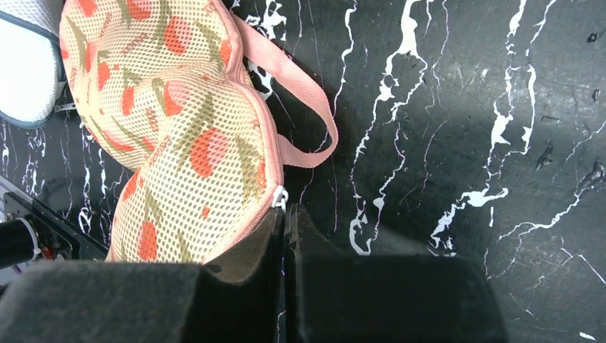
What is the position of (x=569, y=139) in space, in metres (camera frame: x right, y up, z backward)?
(0.130, 0.017, -0.149)

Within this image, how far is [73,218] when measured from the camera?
1.296 feet

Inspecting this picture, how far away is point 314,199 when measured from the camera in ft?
0.73

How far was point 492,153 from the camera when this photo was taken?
6.51 inches

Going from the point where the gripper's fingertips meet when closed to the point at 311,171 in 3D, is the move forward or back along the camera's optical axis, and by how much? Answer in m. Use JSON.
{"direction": "forward", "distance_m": 0.070}

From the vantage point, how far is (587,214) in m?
0.15

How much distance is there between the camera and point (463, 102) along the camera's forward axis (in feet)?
0.55

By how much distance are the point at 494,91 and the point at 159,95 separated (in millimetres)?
191

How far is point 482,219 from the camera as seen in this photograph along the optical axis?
17.3 centimetres

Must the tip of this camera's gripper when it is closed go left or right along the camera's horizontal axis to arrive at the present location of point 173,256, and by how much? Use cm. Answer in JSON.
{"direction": "left", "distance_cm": 5.8}

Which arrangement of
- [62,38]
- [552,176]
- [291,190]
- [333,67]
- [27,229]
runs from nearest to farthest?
[552,176], [333,67], [291,190], [62,38], [27,229]

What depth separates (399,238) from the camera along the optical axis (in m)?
0.20

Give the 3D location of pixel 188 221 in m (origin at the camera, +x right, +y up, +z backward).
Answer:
(-0.058, -0.024, -0.155)

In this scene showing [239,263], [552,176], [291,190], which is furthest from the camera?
[291,190]

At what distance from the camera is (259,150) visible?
0.15 m

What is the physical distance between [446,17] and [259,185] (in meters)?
0.14

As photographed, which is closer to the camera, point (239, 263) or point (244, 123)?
point (239, 263)

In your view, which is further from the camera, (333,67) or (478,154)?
(333,67)

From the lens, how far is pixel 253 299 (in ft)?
0.15

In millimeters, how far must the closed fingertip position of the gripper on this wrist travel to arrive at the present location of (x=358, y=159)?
74

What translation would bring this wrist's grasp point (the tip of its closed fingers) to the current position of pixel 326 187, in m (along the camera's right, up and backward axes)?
(0.024, 0.008, -0.067)

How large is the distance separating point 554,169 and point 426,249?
7.9cm

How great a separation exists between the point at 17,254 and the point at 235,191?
1.462 feet

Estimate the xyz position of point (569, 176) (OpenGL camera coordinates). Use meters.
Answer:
(0.131, -0.001, -0.151)

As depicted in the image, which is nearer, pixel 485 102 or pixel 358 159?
pixel 485 102

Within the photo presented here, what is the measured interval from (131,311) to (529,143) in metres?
0.19

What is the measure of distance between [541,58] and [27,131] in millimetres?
564
